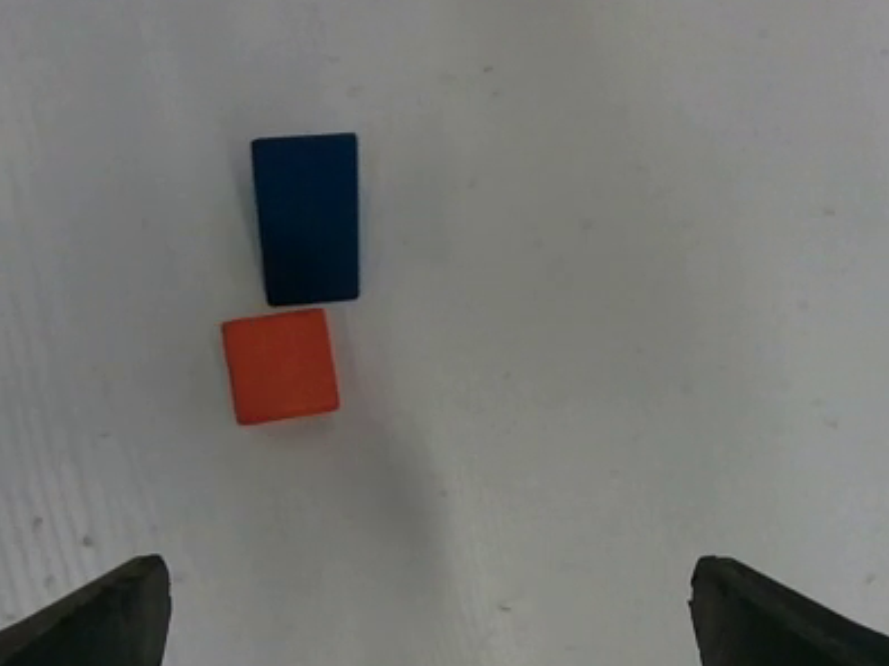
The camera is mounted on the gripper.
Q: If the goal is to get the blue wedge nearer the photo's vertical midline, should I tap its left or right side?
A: Left.
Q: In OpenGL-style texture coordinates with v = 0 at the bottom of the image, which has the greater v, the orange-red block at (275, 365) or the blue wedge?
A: The blue wedge.
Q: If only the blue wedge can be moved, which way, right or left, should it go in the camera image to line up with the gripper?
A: Right.
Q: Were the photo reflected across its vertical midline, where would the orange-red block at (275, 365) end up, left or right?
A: Right.
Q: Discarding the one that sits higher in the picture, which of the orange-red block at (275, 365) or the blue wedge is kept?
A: The orange-red block.
